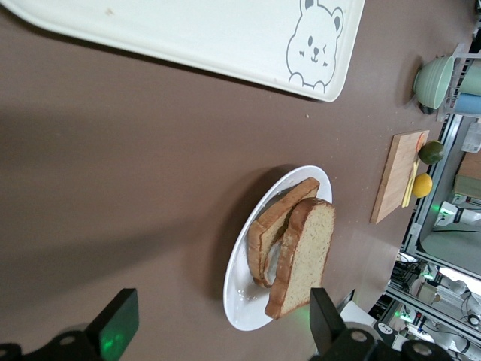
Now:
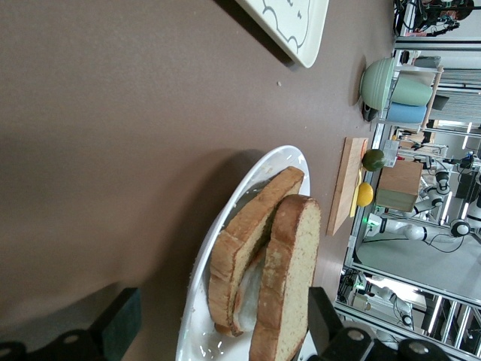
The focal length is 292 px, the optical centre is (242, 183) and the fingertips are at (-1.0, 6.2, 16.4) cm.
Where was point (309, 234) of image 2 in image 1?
[320, 225]
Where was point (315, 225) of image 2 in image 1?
[327, 219]
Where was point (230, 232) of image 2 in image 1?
[259, 222]
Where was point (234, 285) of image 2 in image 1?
[263, 253]
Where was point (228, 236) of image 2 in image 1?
[257, 224]
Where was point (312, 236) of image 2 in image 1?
[324, 227]
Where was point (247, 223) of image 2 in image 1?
[271, 217]
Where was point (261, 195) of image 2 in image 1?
[284, 198]
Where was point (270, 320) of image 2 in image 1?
[283, 276]
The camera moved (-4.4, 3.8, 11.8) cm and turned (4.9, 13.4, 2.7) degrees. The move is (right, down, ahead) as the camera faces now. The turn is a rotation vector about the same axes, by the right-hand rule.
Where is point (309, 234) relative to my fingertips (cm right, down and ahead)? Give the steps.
Match in image 1: (320, 225)
Lens distortion: small
Corrected for the turn = (320, 225) rotated by (-4.9, -13.4, -2.7) degrees = (253, 247)
Shift in x = 253 - 309 = -56 px
Pixels from centre = 253 - 242 = 11 px
Depth = (focal length × move right - pixels from centre × move ahead) / shift = (292 × (-4.4) - 11 × 11.8) / (-56) = (-1284.8 - 129.8) / (-56) = -1414.6 / (-56) = 25.3 cm
Right of the camera = (x - centre x) × depth / focal length = (309 - 242) × 25.3 / 292 = 5.8 cm
Down from the camera = (y - centre y) × depth / focal length = (234 - 183) × 25.3 / 292 = 4.4 cm
Offset = (right, down, depth) - fingertips = (5.8, 4.4, 25.3) - (-1.0, 6.2, 16.4) = (6.8, -1.8, 8.9) cm
Between the fingers? no
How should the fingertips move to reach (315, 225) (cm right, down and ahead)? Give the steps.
Match in image 1: (327, 219)
Lens distortion: small
Corrected for the turn = (327, 219) rotated by (-4.9, -13.4, -2.7) degrees = (259, 240)
Shift in x = 259 - 315 = -56 px
Pixels from centre = 259 - 242 = 17 px
Depth = (focal length × move right - pixels from centre × move ahead) / shift = (292 × (-4.4) - 17 × 11.8) / (-56) = (-1284.8 - 200.6) / (-56) = -1485.4 / (-56) = 26.5 cm
Right of the camera = (x - centre x) × depth / focal length = (315 - 242) × 26.5 / 292 = 6.6 cm
Down from the camera = (y - centre y) × depth / focal length = (225 - 183) × 26.5 / 292 = 3.8 cm
Offset = (right, down, depth) - fingertips = (6.6, 3.8, 26.5) - (-1.0, 6.2, 16.4) = (7.6, -2.4, 10.1) cm
Between the fingers? no
